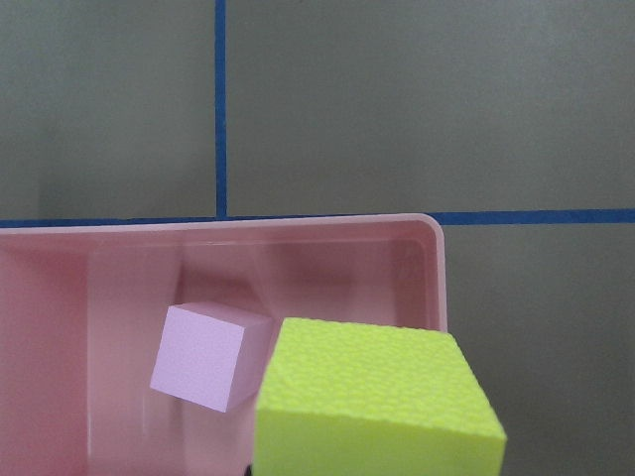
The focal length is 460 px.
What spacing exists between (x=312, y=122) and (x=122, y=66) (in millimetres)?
192

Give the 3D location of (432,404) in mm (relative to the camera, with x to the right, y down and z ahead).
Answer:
(25, 37, 101)

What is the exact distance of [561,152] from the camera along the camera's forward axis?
33.4 centimetres

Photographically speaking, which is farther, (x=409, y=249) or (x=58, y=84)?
(x=58, y=84)

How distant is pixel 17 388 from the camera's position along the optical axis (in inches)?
13.88

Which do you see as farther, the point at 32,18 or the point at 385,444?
the point at 32,18

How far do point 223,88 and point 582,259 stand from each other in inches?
12.45

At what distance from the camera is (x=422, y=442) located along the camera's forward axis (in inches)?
3.73

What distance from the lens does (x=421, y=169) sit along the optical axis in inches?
14.05

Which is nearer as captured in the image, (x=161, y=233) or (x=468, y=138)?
(x=161, y=233)

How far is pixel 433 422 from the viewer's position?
0.095 meters

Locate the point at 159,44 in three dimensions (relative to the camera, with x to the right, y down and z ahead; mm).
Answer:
(-144, -175, 415)

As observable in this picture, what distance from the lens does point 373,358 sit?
11.8cm

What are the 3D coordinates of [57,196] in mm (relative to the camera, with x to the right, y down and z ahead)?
(-248, -38, 435)

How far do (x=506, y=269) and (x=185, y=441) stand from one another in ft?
0.986

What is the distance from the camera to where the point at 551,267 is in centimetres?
33.3

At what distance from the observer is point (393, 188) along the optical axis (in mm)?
361

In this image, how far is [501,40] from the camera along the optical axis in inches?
13.62

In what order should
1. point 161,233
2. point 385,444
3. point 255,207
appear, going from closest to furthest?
point 385,444 → point 161,233 → point 255,207

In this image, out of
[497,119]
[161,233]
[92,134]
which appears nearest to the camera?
[161,233]

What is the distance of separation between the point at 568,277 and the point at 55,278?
0.408m

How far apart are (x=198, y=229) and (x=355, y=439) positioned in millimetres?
223

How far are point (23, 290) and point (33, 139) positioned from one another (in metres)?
0.166
